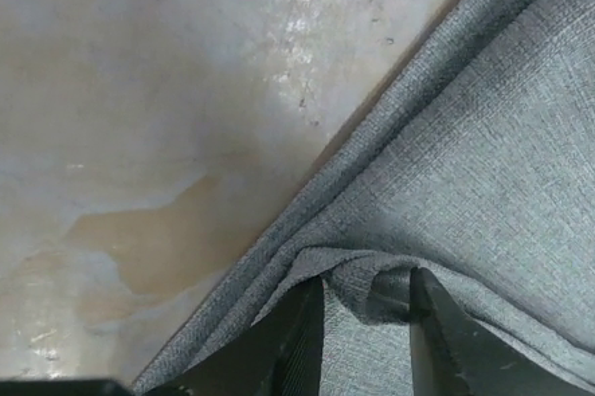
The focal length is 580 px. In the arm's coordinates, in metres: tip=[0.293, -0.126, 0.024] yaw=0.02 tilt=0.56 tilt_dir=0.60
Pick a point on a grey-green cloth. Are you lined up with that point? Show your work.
Grey-green cloth: pixel (525, 173)
Spot straight below the gripper: (365, 282)
Error right in the picture ≈ 0.053 m
Error up in the picture ≈ 0.016 m
Picture right, in the arm's axes = (cos(yaw), sin(yaw)) = (cos(0.02), sin(0.02)) = (1.000, 0.020)
Picture up, in the arm's axes = (-sin(yaw), cos(yaw)) = (-0.020, 1.000)
Move = error right × picture right + error up × picture up = 0.053 × (1.000, 0.020) + 0.016 × (-0.020, 1.000) = (0.053, 0.017) m
Target = tip + move = (0.293, -0.126) + (0.053, 0.017) = (0.346, -0.109) m
Length of the move = √(0.053² + 0.017²) = 0.056 m
Lined up (within 0.02 m)? 0.056 ≥ 0.02, so no
